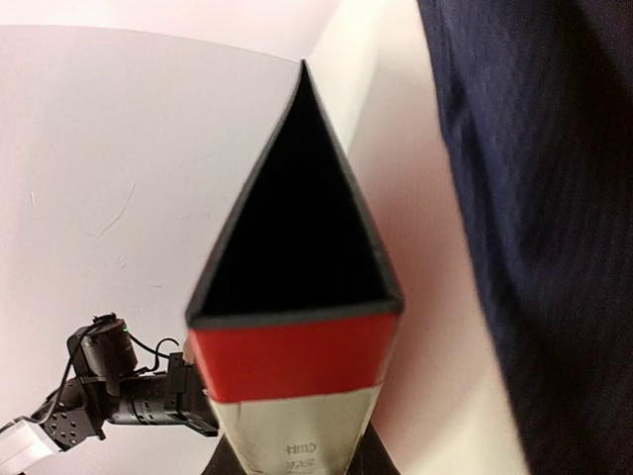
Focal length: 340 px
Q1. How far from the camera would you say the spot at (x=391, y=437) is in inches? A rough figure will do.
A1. 6 inches

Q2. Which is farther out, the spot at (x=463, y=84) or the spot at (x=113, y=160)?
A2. The spot at (x=113, y=160)

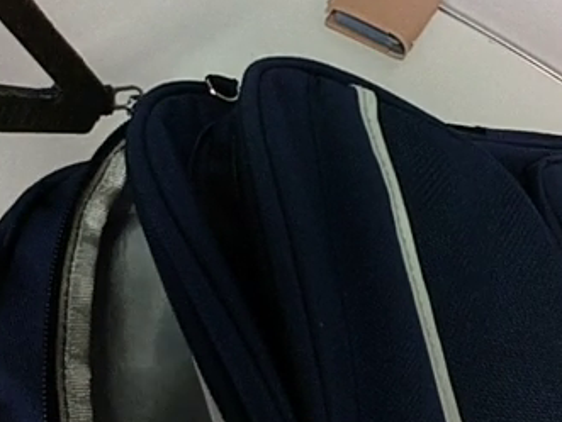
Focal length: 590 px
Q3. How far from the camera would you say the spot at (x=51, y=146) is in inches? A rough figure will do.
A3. 14 inches

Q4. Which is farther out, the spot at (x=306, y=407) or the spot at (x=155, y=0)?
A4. The spot at (x=155, y=0)

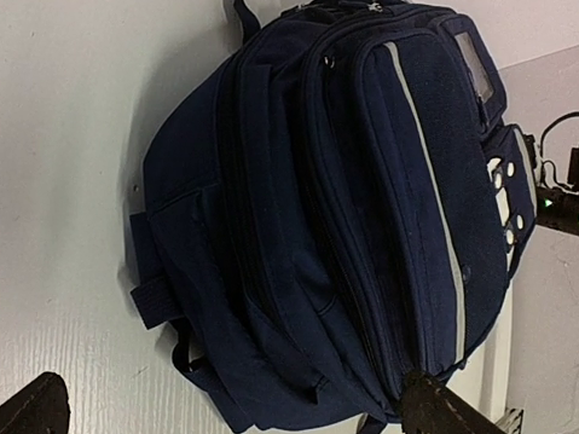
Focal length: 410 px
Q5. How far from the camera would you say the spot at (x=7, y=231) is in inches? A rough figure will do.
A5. 8 inches

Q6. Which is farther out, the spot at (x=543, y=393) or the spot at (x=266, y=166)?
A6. The spot at (x=543, y=393)

